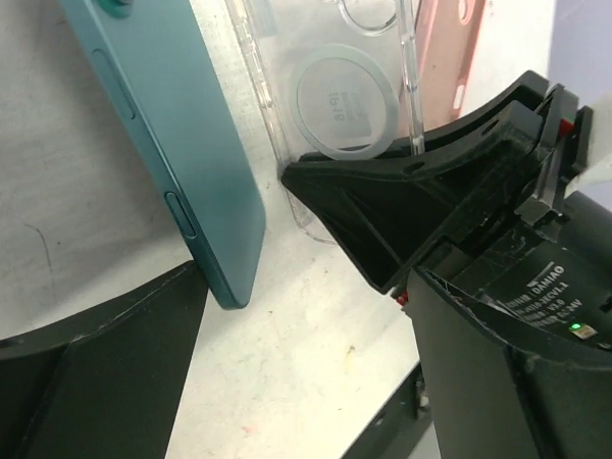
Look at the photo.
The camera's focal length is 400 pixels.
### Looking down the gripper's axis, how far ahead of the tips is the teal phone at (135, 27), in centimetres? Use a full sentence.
To be level with the teal phone at (135, 27), the gripper must still advance 3.4 centimetres.

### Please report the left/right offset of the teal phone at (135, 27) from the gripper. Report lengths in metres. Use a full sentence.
The side-to-side move that centers the gripper on the teal phone at (135, 27) is 0.049 metres left.

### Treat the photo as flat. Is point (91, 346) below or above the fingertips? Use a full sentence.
Point (91, 346) appears below the fingertips in the photo.

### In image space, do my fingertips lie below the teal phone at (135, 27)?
Yes.

